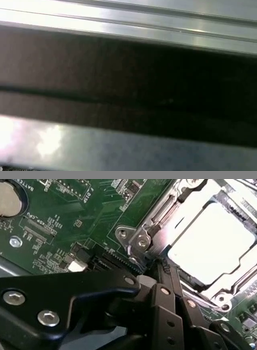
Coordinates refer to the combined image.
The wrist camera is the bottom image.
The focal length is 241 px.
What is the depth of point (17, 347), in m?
0.07
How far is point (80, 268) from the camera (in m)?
0.15
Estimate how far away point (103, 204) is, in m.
0.14
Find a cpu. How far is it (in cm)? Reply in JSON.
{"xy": [213, 246], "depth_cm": 14.8}
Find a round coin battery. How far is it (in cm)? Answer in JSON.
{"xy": [3, 198], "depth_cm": 13.5}
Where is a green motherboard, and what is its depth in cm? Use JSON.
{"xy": [73, 202], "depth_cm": 14.3}
